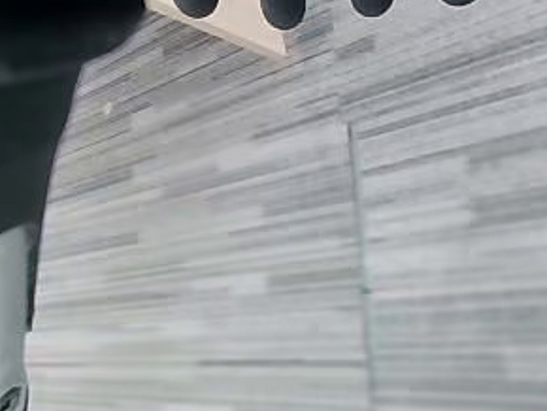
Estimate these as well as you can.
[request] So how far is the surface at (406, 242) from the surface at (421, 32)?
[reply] The distance is about 26.2 centimetres.
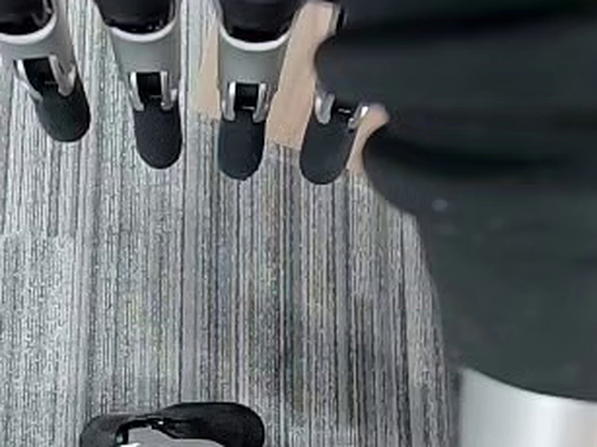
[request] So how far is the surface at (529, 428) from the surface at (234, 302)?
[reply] The distance is about 58.4 centimetres.
